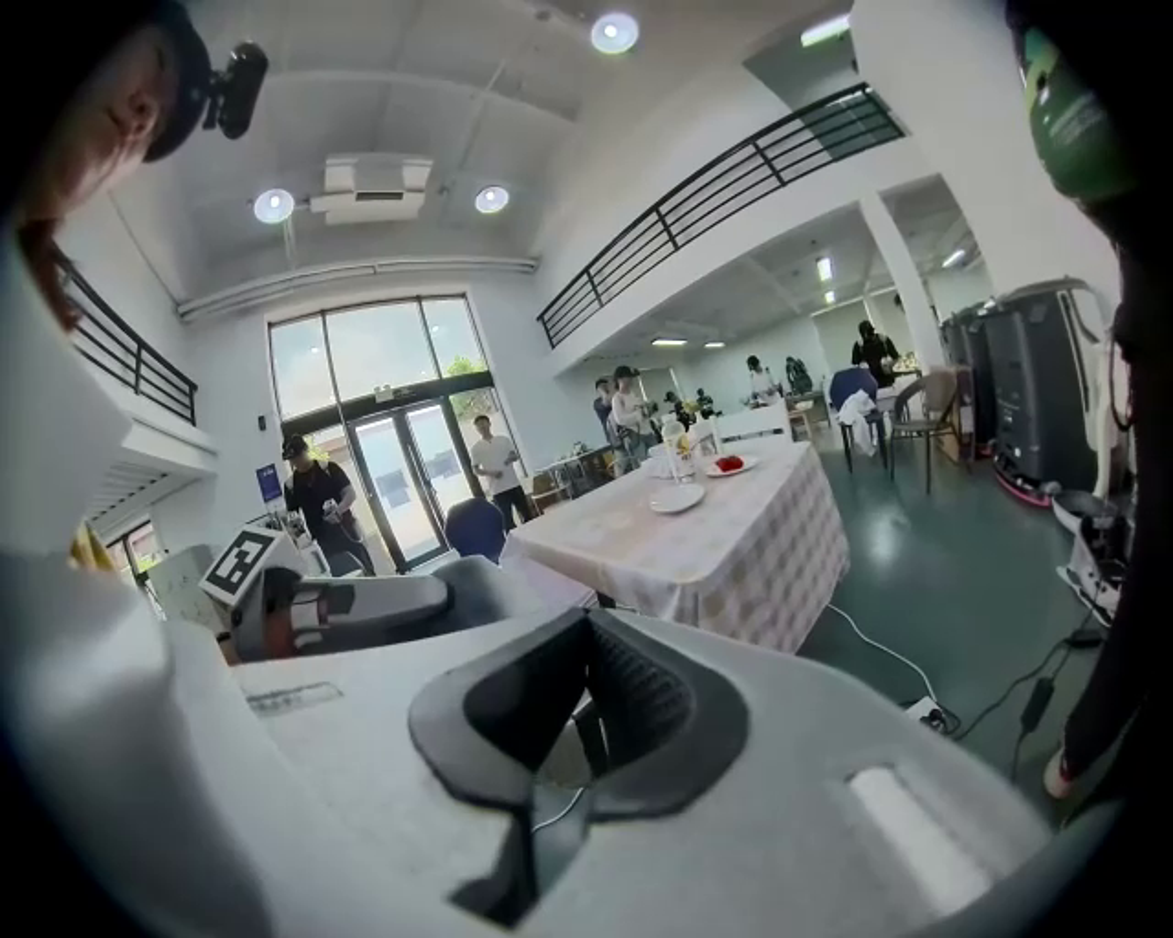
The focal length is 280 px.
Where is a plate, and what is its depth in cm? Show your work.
Location: (673, 499)
Opposite edges: (649, 505), (704, 491)
Apparent span = sqrt((704 - 649)^2 + (505 - 491)^2) = 57 px
Actual span: about 12.6 cm
Depth = focal length * actual span / apparent span = 280 * 12.6 / 57 = 61.9 cm
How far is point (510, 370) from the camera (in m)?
4.593
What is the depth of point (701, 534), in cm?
42.1
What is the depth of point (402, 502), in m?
3.660
